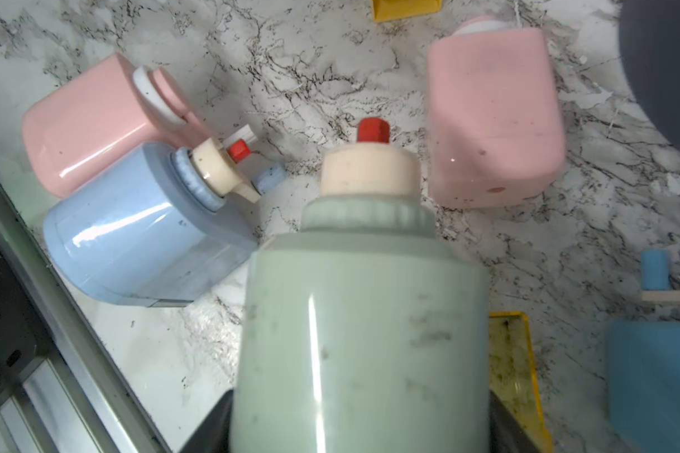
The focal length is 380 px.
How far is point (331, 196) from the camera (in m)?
0.086
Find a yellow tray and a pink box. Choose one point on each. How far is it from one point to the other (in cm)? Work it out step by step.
Yellow tray: at (512, 370), depth ≈ 20.1 cm
Pink box: at (497, 142), depth ≈ 15.5 cm
Gap in the image plane ≈ 11.0 cm
Depth gap = 20.1 - 15.5 = 4.6 cm
Distance = sqrt(gap in the image plane^2 + depth gap^2) = sqrt(11.0^2 + 4.6^2) = 11.9 cm
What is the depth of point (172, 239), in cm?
16.6
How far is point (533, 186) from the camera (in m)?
0.166
